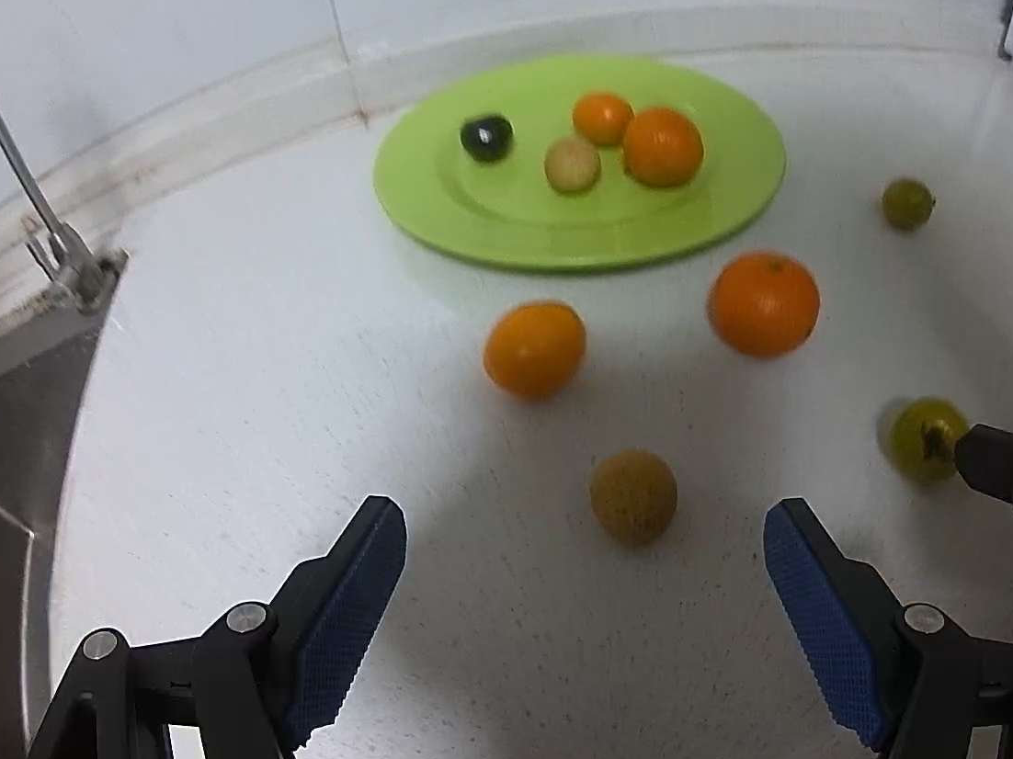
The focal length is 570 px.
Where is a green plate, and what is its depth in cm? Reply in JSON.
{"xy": [426, 211], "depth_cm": 25.0}
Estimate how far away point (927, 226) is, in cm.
26.0
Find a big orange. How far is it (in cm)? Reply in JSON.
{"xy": [663, 146], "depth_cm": 24.9}
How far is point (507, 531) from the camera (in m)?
0.170
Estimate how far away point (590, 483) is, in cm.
18.0
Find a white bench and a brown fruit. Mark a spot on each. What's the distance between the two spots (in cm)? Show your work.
White bench: at (591, 651), depth ≈ 14.5 cm
Brown fruit: at (633, 497), depth ≈ 15.4 cm
Gap in the image plane ≈ 4.6 cm
Depth gap = 15.4 − 14.5 = 0.9 cm
Straight-line distance = √(gap in the image plane² + depth gap²) = √(4.6² + 0.9²) = 4.7 cm
